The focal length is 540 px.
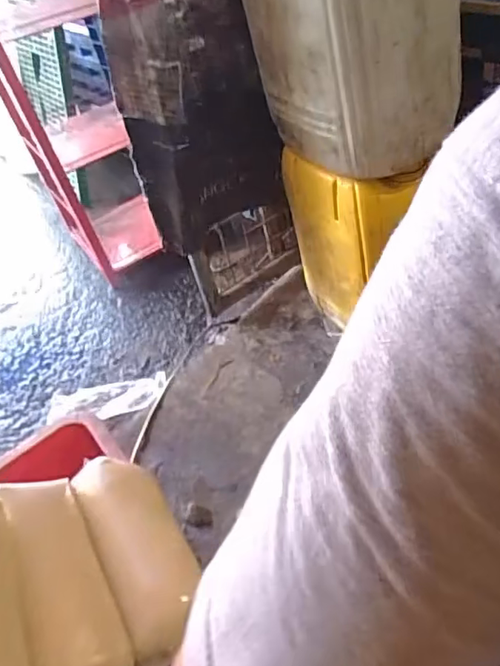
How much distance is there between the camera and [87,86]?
6.035 ft

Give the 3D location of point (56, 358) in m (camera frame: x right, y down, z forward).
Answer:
(-0.442, 0.043, 1.378)

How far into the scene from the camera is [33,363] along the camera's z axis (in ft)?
4.560

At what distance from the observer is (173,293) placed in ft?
4.748

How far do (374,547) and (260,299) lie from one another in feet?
3.814

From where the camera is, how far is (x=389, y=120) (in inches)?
27.02

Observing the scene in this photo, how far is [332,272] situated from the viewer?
0.964 m

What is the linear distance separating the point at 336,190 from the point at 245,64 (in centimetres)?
29.8

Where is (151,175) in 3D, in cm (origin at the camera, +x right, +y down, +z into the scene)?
(-17.1, -28.4, 95.5)

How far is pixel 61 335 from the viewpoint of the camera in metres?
1.435

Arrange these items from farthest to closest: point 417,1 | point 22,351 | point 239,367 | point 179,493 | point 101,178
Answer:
point 101,178, point 22,351, point 239,367, point 179,493, point 417,1

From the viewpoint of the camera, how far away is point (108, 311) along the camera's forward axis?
146.7cm

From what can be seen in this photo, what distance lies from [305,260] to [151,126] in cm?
38.4

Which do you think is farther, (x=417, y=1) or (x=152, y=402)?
(x=152, y=402)

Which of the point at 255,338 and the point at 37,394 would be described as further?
the point at 37,394

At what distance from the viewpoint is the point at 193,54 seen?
34.06 inches

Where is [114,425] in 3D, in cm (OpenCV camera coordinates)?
(-25.2, 16.5, 114.5)

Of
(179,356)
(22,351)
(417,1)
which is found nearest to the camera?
(417,1)

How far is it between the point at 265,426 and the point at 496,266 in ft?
3.131

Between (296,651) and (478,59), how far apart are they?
0.866 m

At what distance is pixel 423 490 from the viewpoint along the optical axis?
13.0 cm

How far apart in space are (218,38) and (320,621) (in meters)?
0.909

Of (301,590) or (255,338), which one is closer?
(301,590)
